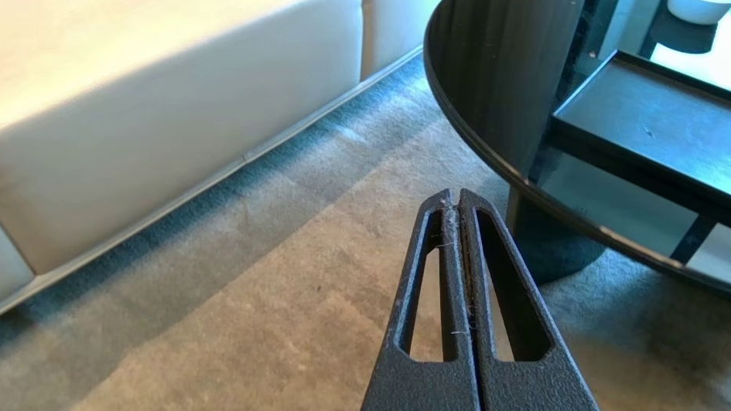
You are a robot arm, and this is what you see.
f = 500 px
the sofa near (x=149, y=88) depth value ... 0.825 meters.
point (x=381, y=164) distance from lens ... 1.294 meters.
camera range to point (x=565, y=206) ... 0.543 meters.
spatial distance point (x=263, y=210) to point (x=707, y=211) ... 0.884 meters.
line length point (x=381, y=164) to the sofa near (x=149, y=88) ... 0.605 meters.
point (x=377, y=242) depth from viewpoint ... 1.105 meters.
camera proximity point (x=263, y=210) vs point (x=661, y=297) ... Point (x=661, y=297).
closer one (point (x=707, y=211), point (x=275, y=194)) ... Point (x=707, y=211).
